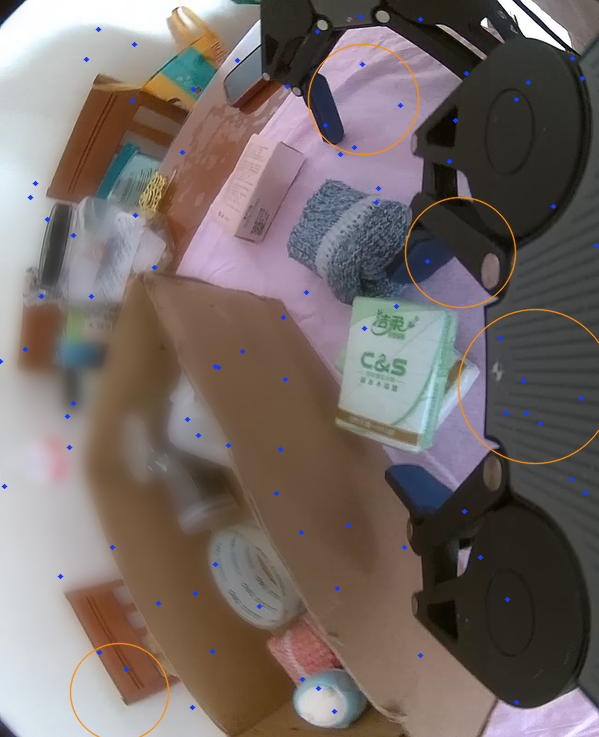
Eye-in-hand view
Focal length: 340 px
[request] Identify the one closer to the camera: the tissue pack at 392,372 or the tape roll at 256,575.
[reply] The tissue pack
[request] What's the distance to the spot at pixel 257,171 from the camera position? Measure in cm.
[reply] 20.9 centimeters
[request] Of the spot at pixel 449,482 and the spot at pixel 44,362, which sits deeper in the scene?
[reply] The spot at pixel 44,362
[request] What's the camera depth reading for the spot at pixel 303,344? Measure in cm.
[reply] 21.0 centimeters
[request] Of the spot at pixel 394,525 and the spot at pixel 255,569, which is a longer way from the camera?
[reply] The spot at pixel 255,569
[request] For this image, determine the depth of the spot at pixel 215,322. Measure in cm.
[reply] 16.2 centimeters
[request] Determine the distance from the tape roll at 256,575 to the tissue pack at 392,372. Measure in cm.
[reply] 21.1 centimeters
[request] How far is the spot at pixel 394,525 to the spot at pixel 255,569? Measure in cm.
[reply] 16.6 centimeters
